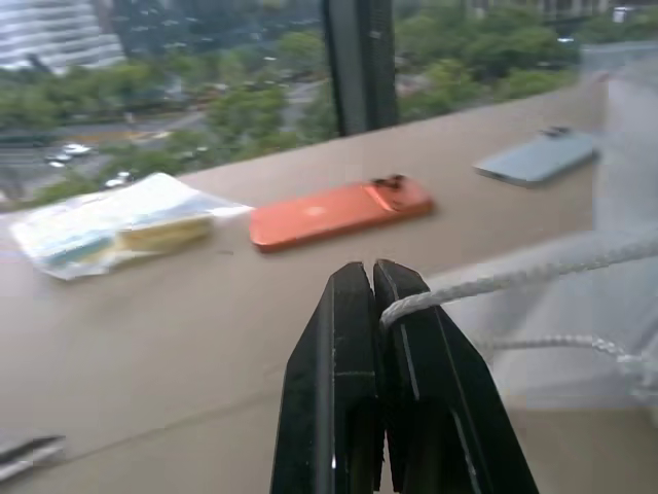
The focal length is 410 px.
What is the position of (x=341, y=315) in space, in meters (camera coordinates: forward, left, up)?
(0.071, -0.002, -0.012)

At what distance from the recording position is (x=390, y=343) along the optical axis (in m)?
0.067

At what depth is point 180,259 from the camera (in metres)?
0.355

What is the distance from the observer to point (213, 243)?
371 mm

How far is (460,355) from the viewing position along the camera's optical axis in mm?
65

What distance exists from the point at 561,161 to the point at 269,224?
281mm

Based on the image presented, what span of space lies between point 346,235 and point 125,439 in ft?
0.700

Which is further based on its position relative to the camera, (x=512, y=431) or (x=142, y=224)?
(x=142, y=224)

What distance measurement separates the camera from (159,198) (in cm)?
43.2

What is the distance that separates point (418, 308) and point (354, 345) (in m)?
0.014

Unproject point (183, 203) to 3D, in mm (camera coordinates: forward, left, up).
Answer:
(412, 149, 46)

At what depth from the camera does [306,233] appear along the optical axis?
33.8cm

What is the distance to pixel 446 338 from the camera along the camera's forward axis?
6.7cm

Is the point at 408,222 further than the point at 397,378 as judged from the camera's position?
Yes

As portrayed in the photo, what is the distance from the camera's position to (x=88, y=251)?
347 millimetres

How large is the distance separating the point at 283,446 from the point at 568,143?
452mm

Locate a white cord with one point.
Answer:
[514,276]
